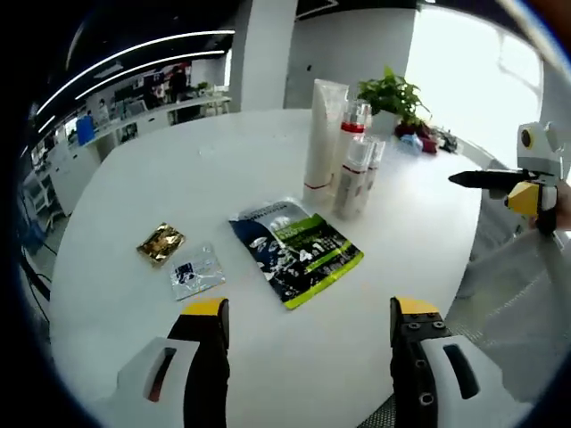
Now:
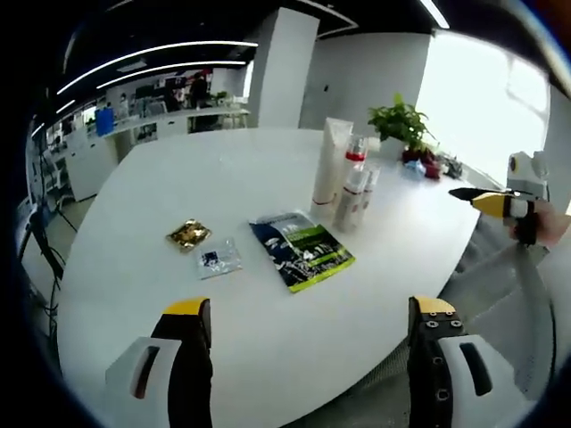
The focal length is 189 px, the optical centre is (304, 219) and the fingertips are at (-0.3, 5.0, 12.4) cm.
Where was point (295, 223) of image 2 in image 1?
[286, 214]
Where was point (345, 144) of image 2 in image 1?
[340, 114]
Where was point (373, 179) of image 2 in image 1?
[378, 154]
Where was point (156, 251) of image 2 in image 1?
[128, 267]
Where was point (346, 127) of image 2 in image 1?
[341, 91]
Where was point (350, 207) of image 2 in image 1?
[352, 189]
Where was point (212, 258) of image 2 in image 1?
[187, 273]
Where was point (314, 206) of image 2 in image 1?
[307, 191]
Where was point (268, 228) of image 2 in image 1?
[252, 225]
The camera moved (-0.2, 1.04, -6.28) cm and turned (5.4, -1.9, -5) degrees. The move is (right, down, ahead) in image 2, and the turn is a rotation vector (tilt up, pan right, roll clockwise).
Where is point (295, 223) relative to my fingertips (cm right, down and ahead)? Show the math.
Same point in image 1: (286, 214)
Lens distortion: small
Without the rotation = (286, 214) rotated by (-5.4, 1.9, 5) degrees = (292, 231)
Disparity in y = 231 - 223 = 8 px, too small to triangulate
Estimated depth ≈ 33.5 cm
Right of the camera = (x - centre x) * depth / focal length = (295 - 304) * 33.5 / 189 = -1.6 cm
Down from the camera = (y - centre y) * depth / focal length = (223 - 219) * 33.5 / 189 = 0.7 cm
Offset = (right, down, depth) - fingertips = (-1.6, 0.7, 33.5) - (-0.3, 5.0, 12.4) = (-1.3, -4.3, 21.1) cm
Between the fingers? no
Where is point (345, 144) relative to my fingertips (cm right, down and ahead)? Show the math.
Same point in image 1: (340, 114)
Lens distortion: too large to triangulate
Estimated depth ≈ 29.7 cm
Right of the camera ≈ 7.0 cm
Down from the camera ≈ -12.6 cm
Offset = (right, down, depth) - fingertips = (7.0, -12.6, 29.7) - (-0.3, 5.0, 12.4) = (7.3, -17.6, 17.3) cm
Between the fingers? no
